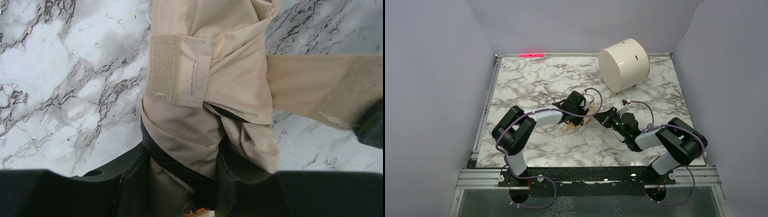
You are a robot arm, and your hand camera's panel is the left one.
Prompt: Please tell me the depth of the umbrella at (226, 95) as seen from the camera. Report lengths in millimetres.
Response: Roughly 88 millimetres

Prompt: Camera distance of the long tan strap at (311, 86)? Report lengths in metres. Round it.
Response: Roughly 0.08 metres

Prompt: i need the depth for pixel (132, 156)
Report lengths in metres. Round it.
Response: Roughly 0.09 metres

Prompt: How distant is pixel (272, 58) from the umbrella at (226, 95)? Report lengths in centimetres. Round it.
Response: Roughly 3 centimetres

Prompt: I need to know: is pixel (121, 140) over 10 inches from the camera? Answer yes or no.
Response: No

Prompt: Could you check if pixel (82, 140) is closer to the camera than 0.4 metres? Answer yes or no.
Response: Yes

